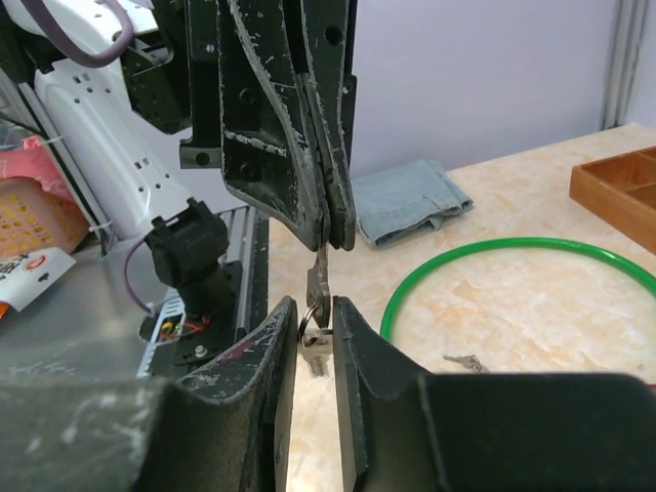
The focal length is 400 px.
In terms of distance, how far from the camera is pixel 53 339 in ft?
1.858

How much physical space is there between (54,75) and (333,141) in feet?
1.361

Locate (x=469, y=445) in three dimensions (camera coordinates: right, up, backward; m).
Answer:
(0.011, -0.015, -0.031)

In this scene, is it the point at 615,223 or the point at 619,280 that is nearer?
the point at 619,280

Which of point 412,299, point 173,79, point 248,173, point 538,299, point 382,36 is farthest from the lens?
point 382,36

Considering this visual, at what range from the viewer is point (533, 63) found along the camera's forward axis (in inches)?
28.48

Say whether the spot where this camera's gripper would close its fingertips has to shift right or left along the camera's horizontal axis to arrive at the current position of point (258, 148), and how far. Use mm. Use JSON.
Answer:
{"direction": "left", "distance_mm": 25}

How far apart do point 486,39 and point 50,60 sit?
25.72 inches

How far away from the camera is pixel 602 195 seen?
513 millimetres

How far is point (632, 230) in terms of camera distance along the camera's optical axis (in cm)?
47.5

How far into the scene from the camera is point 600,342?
375 millimetres

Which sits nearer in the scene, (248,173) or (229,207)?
(248,173)

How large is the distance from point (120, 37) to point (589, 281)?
0.499m

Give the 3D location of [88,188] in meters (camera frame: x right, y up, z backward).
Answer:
(-0.443, 0.114, -0.738)

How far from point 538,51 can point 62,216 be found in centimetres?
93.9

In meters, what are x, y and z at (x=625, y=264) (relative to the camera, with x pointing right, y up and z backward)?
(0.326, -0.017, -0.435)

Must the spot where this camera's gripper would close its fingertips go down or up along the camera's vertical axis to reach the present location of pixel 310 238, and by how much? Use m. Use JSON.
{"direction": "up", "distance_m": 0.023}

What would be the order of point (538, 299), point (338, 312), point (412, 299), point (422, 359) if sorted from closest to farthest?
1. point (338, 312)
2. point (422, 359)
3. point (538, 299)
4. point (412, 299)

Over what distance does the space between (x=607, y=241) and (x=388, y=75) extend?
440 millimetres

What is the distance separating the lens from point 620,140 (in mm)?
693

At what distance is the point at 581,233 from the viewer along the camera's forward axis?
511 mm

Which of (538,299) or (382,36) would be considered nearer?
(538,299)

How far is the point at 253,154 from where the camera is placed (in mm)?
171

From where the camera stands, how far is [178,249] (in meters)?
0.450

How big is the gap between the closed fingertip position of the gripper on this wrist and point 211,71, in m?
0.108

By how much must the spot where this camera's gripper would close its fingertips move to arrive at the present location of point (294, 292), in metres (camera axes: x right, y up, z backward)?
(-0.041, -0.039, -0.398)

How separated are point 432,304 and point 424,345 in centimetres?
6.4
